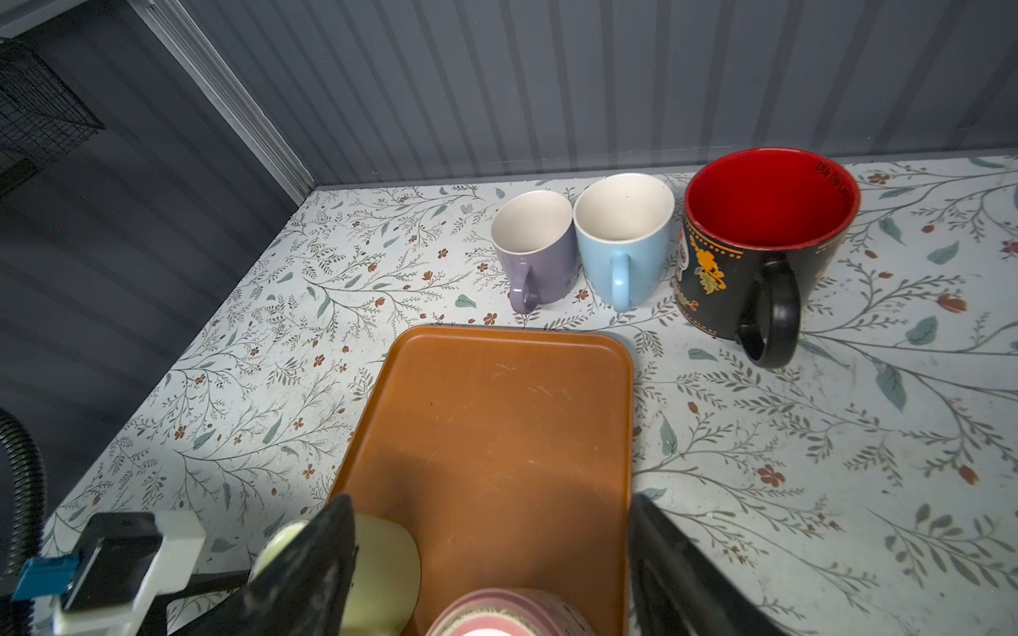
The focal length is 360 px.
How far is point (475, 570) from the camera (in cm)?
28.0
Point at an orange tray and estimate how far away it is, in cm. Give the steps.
Position in the image: (489, 453)
Opposite edges: (336, 478), (629, 487)
Size in pixels = √((629 − 336)² + (487 − 478)²) = 293 px
Real size ≈ 27.4 cm
Distance = focal length × real size / size in pixels = 360 × 27.4 / 293 = 33.7 cm
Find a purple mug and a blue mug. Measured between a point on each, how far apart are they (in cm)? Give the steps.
Purple mug: pixel (532, 223), depth ≈ 39.7 cm
Blue mug: pixel (623, 210), depth ≈ 34.7 cm
Offset in the image plane ≈ 8.4 cm
Depth offset = 39.7 − 34.7 = 5.0 cm
Total distance = √(offset in the image plane² + depth offset²) = √(8.4² + 5.0²) = 9.8 cm
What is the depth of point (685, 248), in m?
0.290
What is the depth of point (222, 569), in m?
0.349
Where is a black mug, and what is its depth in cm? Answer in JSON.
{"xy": [772, 202], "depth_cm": 30.1}
